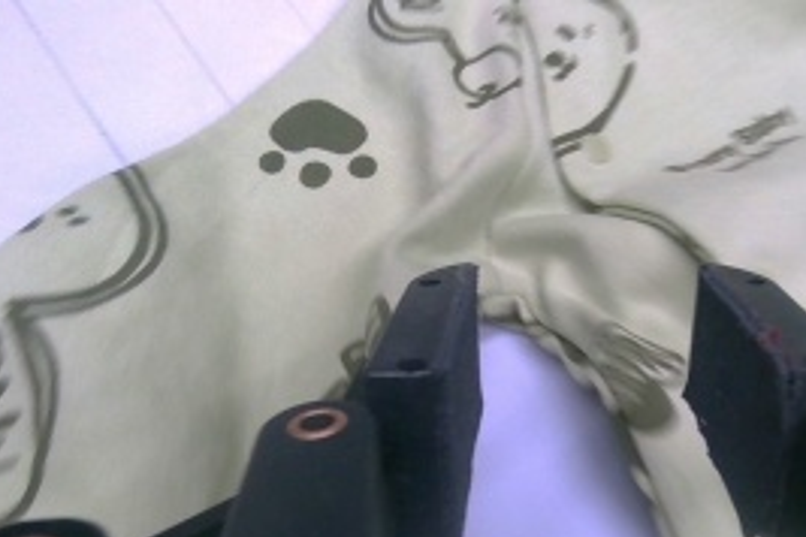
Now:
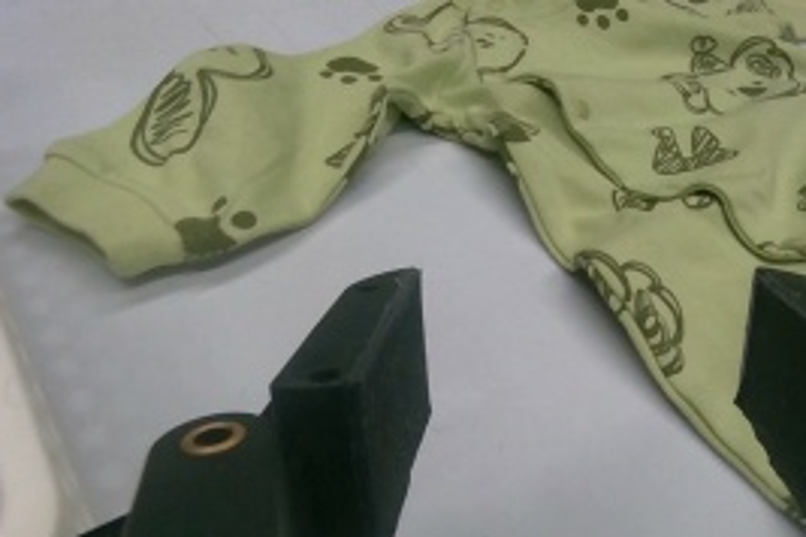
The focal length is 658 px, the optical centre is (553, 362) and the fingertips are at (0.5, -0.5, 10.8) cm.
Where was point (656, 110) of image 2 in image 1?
out of view
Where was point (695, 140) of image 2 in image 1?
out of view
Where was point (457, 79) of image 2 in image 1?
[519, 190]
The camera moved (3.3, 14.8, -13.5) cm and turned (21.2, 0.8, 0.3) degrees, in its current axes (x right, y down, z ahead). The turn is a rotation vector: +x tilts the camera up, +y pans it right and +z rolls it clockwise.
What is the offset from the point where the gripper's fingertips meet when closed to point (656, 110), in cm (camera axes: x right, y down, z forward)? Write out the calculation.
Match in image 1: out of view, so can't triangulate
Depth by eye ≈ 30.8 cm
Right of the camera = (x - centre x) × depth / focal length = (656 - 553) × 30.8 / 658 = 4.8 cm
Down from the camera = (y - centre y) × depth / focal length = (110 - 362) × 30.8 / 658 = -11.8 cm
From the fingertips = (right, down, depth) - fingertips = (4.8, -11.8, 30.8) - (0.5, -0.5, 10.8) = (4.3, -11.3, 20.0) cm
Would the fingertips close on that exact spot? no
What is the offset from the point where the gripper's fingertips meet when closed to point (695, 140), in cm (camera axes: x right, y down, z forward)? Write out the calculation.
Match in image 1: out of view, so can't triangulate
Depth by eye ≈ 29.9 cm
Right of the camera = (x - centre x) × depth / focal length = (695 - 553) × 29.9 / 658 = 6.5 cm
Down from the camera = (y - centre y) × depth / focal length = (140 - 362) × 29.9 / 658 = -10.1 cm
From the fingertips = (right, down, depth) - fingertips = (6.5, -10.1, 29.9) - (0.5, -0.5, 10.8) = (6.0, -9.6, 19.1) cm
Would the fingertips close on that exact spot? no
